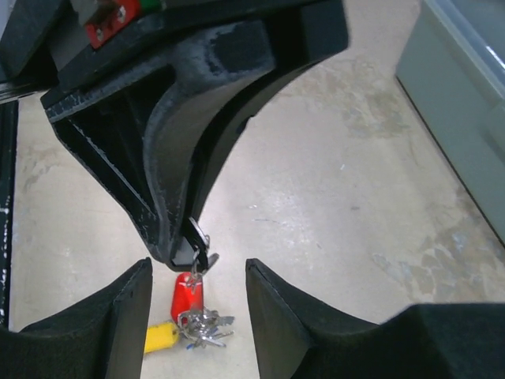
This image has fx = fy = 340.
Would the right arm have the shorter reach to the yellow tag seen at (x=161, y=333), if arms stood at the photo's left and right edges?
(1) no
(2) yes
(1) no
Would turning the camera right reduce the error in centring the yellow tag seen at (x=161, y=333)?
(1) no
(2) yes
(1) no
